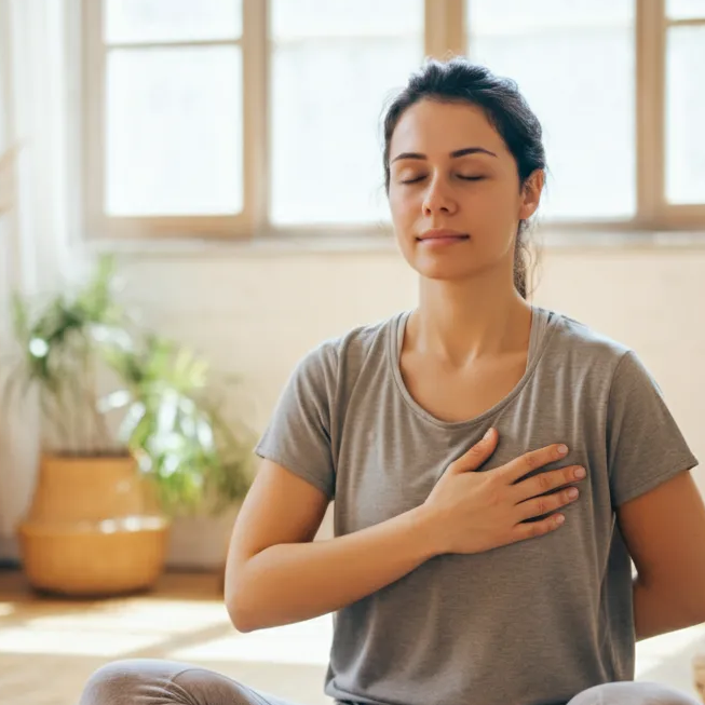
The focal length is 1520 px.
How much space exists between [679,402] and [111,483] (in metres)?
1.46

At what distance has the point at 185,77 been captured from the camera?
4.29 metres

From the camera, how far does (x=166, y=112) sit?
4.32m

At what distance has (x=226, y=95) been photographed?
168 inches

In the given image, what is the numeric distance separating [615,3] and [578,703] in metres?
2.89

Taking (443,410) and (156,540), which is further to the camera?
(156,540)

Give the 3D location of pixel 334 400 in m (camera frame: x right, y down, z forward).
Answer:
(-0.02, 0.05, 1.66)

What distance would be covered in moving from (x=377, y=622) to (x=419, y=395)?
245 mm

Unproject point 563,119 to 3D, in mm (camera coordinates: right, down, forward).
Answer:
(557, -617, 4078)

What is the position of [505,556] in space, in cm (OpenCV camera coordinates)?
(15, 21, 154)

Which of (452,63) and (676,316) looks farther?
(676,316)

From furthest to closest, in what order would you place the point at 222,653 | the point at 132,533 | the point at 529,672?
1. the point at 132,533
2. the point at 222,653
3. the point at 529,672

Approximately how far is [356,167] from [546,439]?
8.97ft

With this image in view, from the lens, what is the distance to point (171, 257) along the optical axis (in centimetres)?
418

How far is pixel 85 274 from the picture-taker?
4220mm

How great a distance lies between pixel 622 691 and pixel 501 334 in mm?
407

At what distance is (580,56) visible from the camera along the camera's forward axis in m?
4.06

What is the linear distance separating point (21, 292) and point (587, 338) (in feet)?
8.90

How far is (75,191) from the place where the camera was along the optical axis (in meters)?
4.31

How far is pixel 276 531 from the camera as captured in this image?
1613 mm

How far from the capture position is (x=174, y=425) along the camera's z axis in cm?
389

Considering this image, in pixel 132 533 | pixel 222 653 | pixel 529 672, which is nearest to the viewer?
pixel 529 672

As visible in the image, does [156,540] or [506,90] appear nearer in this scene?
[506,90]
